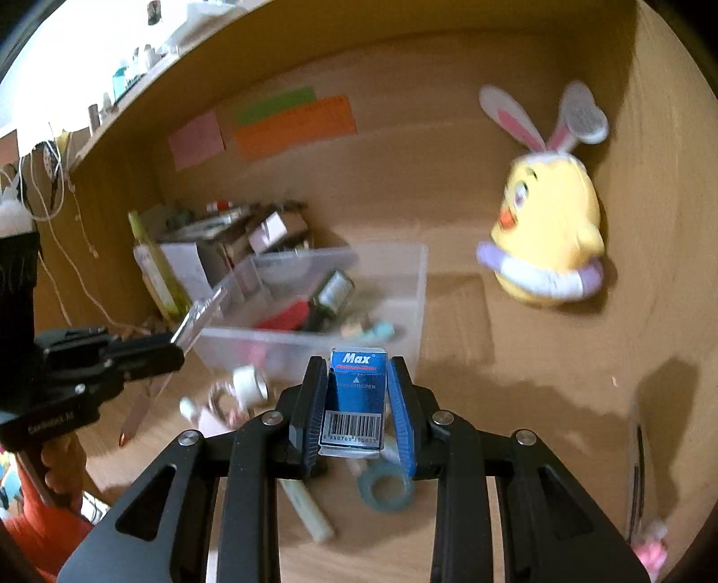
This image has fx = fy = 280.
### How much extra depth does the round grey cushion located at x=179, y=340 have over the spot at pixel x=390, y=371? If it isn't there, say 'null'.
null

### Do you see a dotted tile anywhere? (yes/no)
no

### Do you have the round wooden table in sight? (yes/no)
no

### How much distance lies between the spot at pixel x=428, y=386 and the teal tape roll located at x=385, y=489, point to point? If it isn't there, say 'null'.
about 4.2 in

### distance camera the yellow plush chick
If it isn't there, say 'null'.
about 8.7 in

